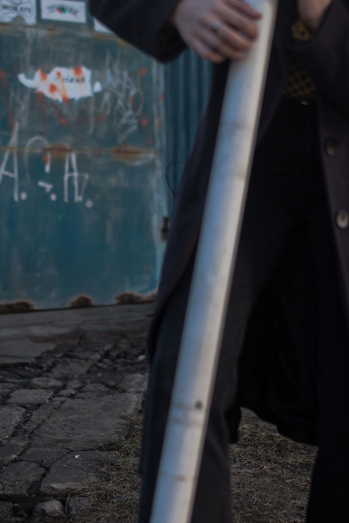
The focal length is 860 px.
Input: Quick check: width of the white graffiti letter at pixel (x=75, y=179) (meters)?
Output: 0.10 m
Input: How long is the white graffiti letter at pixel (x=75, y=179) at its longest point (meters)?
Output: 0.20 m
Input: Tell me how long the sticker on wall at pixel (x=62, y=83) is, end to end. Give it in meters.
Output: 0.33 m
